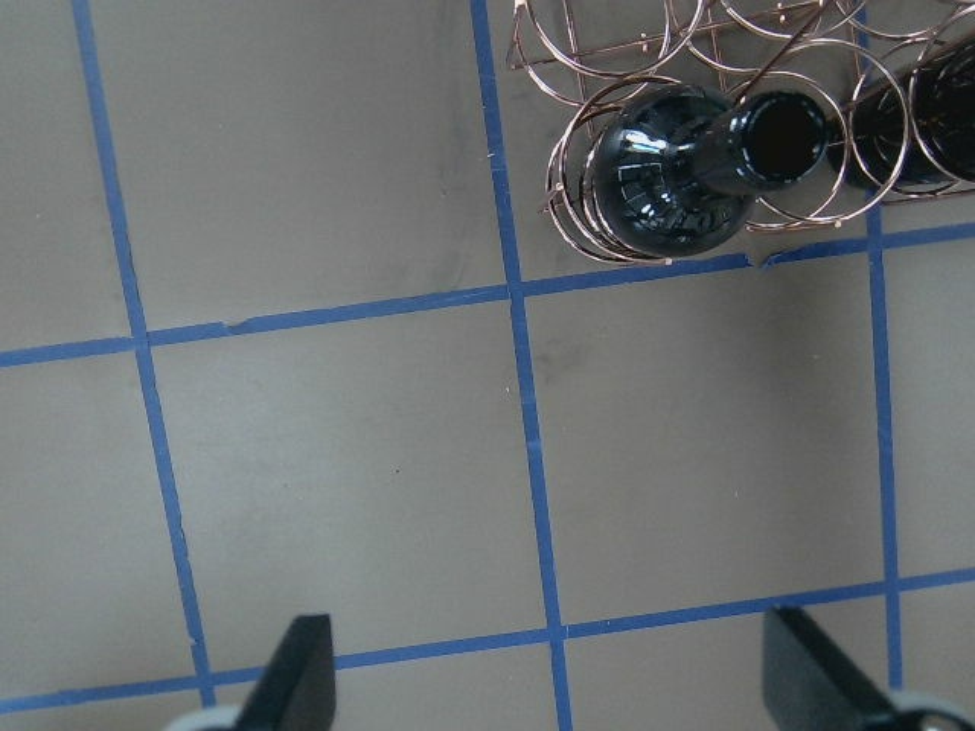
The left-right offset of the bottle at (678, 168) with respect to the end effector is 6 centimetres to the right.
The bottle at (678, 168) lies ahead of the gripper tips, along the gripper axis, by 12 centimetres.
